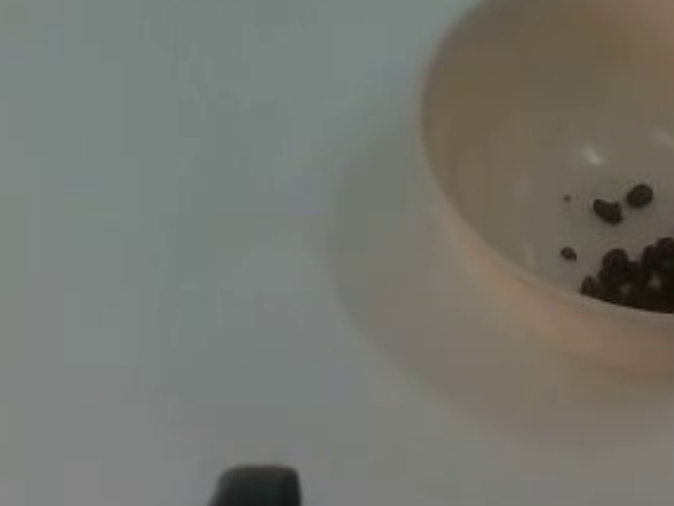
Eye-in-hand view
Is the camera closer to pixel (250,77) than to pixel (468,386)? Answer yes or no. no
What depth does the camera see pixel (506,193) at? It's about 49.6 cm away.
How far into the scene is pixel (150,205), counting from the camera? Around 50.1 cm.
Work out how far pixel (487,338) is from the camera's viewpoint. The camera is 46.5 cm from pixel (487,338).
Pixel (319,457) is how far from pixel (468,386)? roughly 5.2 cm
